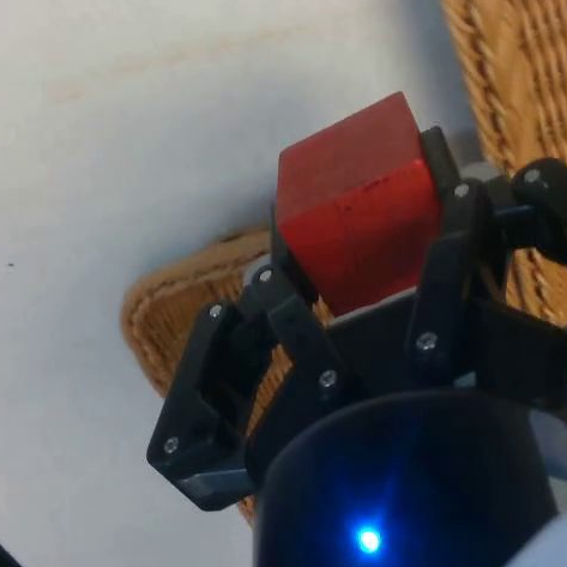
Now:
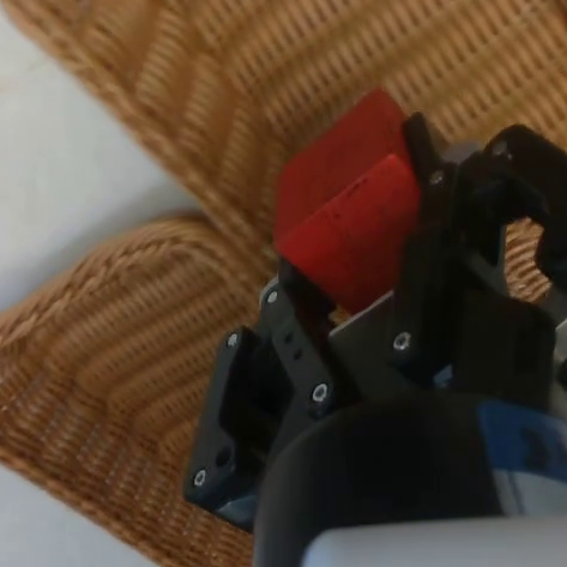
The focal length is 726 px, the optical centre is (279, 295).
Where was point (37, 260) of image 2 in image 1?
[241, 200]
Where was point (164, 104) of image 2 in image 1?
[504, 82]
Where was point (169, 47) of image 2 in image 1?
[508, 31]
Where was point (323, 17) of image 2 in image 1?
out of view
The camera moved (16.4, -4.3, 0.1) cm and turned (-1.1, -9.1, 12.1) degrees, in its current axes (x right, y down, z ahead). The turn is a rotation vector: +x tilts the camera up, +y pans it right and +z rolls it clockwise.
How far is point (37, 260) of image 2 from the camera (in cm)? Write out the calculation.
In image 1: (241, 200)
Lens distortion: small
Corrected for the turn = (241, 200) rotated by (1.1, 9.1, -12.1) degrees = (335, 184)
Shift in x = 335 - 37 = 298 px
Pixels from centre = 335 - 279 = 56 px
Depth = (focal length * move right - pixels from centre * move ahead) / shift = (726 * 16.4 - 56 * 0.1) / 298 = (11906.4 - 5.6) / 298 = 11900.8 / 298 = 39.9 cm
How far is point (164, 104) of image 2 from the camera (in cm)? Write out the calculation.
In image 1: (504, 82)
Lens distortion: small
Corrected for the turn = (504, 82) rotated by (1.1, 9.1, -12.1) degrees = (583, -5)
Shift in x = 583 - 164 = 419 px
Pixels from centre = 583 - 279 = 304 px
Depth = (focal length * move right - pixels from centre * move ahead) / shift = (726 * 16.4 - 304 * 0.1) / 419 = (11906.4 - 30.4) / 419 = 11876 / 419 = 28.3 cm
